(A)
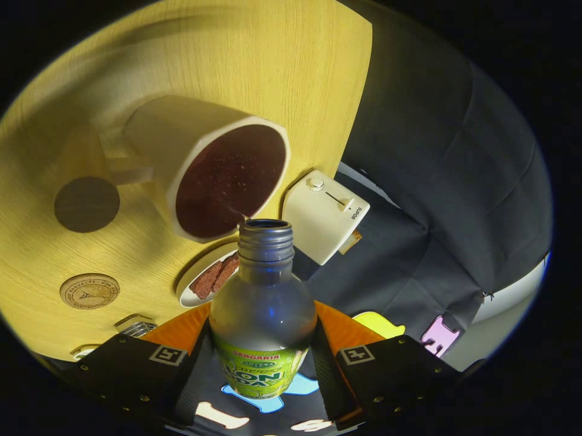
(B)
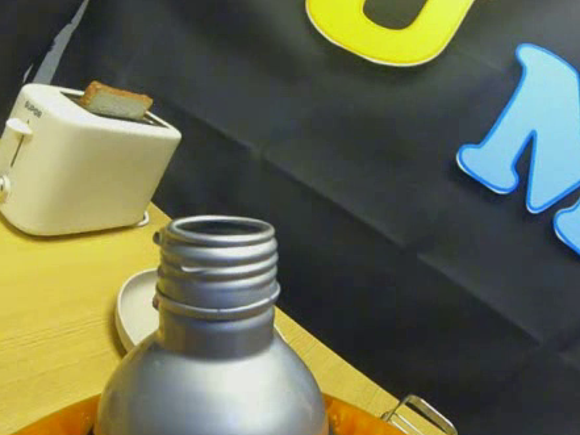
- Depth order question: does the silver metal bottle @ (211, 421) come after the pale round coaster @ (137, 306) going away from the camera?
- No
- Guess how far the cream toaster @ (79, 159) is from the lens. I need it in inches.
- 16.0 inches
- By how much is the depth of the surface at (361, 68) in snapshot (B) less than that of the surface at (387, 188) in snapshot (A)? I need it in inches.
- 7.0 inches
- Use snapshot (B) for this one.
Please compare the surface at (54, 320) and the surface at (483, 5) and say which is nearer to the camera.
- The surface at (54, 320)
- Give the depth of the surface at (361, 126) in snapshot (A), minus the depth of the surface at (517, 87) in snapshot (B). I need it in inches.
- 4.4 inches
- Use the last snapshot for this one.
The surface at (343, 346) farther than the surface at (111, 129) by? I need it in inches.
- 9.1 inches
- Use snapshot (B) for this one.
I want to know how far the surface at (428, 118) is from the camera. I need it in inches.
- 23.9 inches
